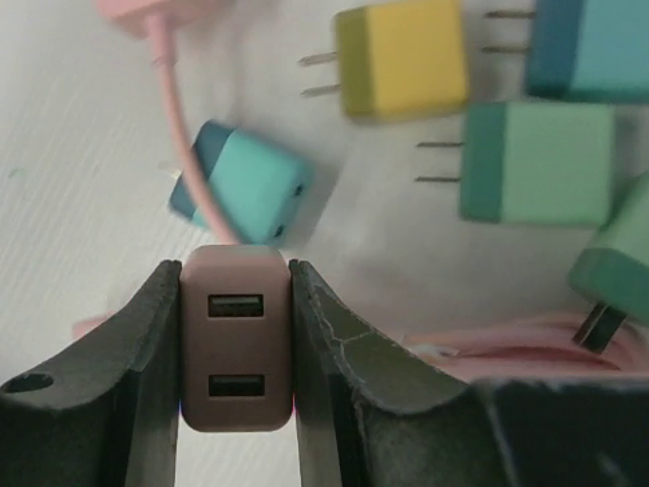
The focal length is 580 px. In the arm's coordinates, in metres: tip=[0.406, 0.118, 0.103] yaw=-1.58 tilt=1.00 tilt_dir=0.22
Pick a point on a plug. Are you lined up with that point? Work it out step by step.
Plug: pixel (614, 30)
Where the gripper would land if lowered vertically: (237, 270)
Error right in the image ≈ 0.102 m
Error up in the image ≈ 0.073 m
Image right, in the arm's axes = (cos(yaw), sin(yaw)) = (cos(-1.58), sin(-1.58)) = (-0.009, -1.000)
Image up, in the arm's axes = (-sin(yaw), cos(yaw)) = (1.000, -0.009)
Move = error right · image right + error up · image up = 0.102 · (-0.009, -1.000) + 0.073 · (1.000, -0.009) = (0.072, -0.103) m
Goal = tip + move = (0.406, 0.118) + (0.072, -0.103) = (0.478, 0.015) m
Length of the move = √(0.072² + (-0.103)²) = 0.126 m
Lined up (within 0.02 m)? 0.126 ≥ 0.02, so no
